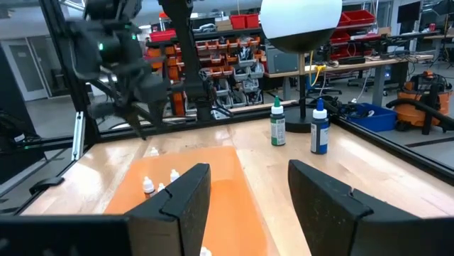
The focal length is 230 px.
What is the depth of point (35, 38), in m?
3.94
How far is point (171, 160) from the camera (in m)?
0.43
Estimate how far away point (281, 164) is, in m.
0.48
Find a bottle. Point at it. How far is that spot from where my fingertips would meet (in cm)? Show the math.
Where the fingertips would meet: pixel (250, 167), depth ≈ 10.9 cm
Bottle: pixel (278, 116), depth ≈ 53.5 cm
Forward = object depth - fingertip depth = 53.5 - 10.9 = 42.6 cm
Right of the fingertips ≈ 10.7 cm
Down from the fingertips ≈ -4.5 cm
Distance = √(forward² + right² + down²) = √(42.6² + 10.7² + (-4.5)²) = 44.2 cm
